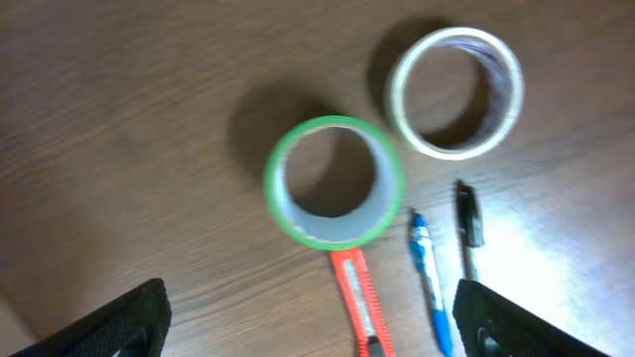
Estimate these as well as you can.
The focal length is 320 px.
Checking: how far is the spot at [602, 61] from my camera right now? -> It's 24.8 cm away.
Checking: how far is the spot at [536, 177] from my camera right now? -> It's 26.4 cm away.
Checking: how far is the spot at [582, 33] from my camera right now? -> It's 24.4 cm away.
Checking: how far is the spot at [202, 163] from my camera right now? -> It's 25.7 cm away.
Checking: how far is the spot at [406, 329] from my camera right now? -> It's 28.8 cm away.
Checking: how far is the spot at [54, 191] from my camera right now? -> It's 25.9 cm away.
